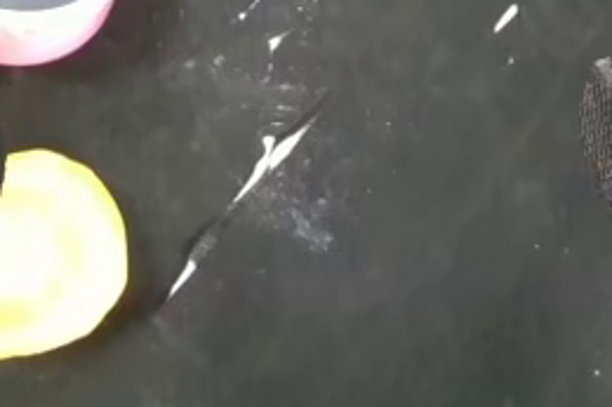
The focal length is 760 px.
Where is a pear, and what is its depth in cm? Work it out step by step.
Pixel: (45, 255)
Edges: (36, 353), (80, 163)
Apparent size = sqrt((80 - 36)**2 + (353 - 163)**2) = 195 px
True size ~ 6.2 cm
Distance from the camera = focal length * true size / apparent size = 760 * 6.2 / 195 = 24.2 cm
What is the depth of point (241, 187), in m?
0.319
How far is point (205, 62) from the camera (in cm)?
33.1
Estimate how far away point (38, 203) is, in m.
0.239
